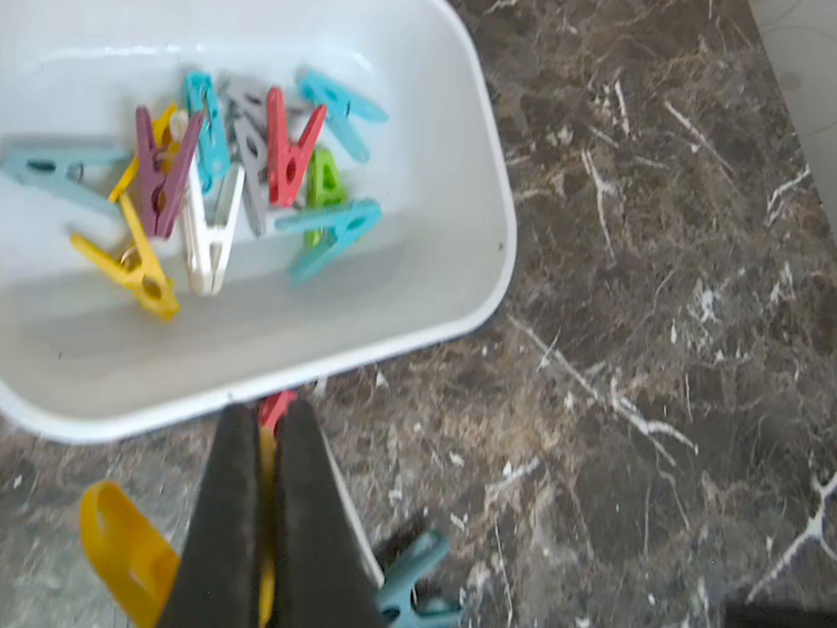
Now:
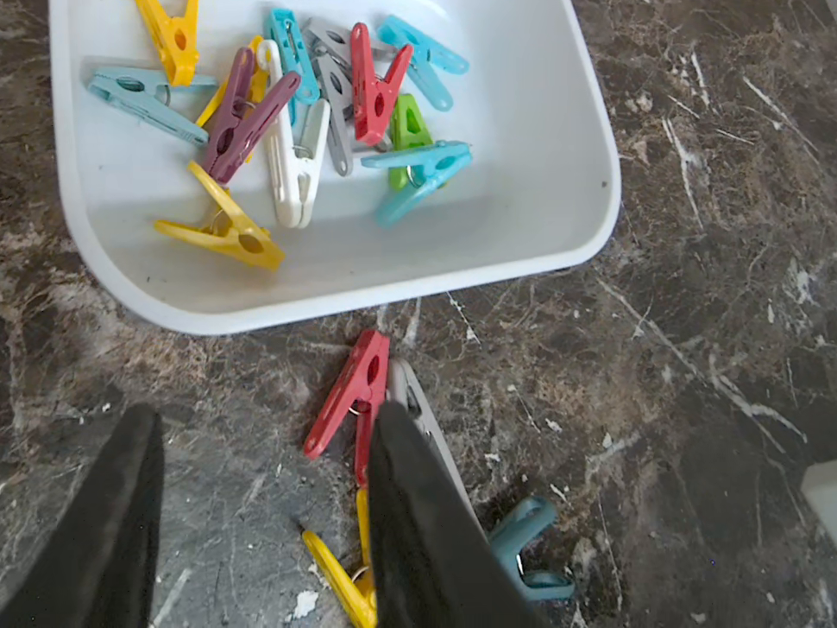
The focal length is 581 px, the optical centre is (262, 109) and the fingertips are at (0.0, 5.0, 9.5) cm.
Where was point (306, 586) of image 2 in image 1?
out of view
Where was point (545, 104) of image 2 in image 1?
[452, 160]
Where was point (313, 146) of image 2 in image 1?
[227, 212]
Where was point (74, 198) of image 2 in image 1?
out of view
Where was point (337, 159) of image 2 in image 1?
[252, 220]
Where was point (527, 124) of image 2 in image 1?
[437, 178]
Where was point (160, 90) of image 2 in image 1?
[73, 167]
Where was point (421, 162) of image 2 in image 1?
[333, 224]
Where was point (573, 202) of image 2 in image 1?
[474, 259]
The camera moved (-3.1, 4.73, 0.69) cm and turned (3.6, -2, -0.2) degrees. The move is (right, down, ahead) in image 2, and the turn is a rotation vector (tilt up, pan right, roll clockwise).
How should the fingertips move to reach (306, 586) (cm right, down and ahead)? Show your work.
Same point in image 1: out of view, so can't triangulate
Estimated depth ≈ 22.5 cm
Right of the camera ≈ 1.7 cm
Down from the camera ≈ 17.3 cm
Offset = (right, down, depth) − fingertips = (1.7, 17.3, 22.5) − (0.0, 5.0, 9.5) = (1.7, 12.3, 13.0) cm
Between the fingers? no
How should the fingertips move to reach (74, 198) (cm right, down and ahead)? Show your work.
Same point in image 1: out of view, so can't triangulate
Estimated depth ≈ 17.1 cm
Right of the camera ≈ -5.5 cm
Down from the camera ≈ 2.4 cm
Offset = (right, down, depth) − fingertips = (-5.5, 2.4, 17.1) − (0.0, 5.0, 9.5) = (-5.5, -2.6, 7.6) cm
Between the fingers? no
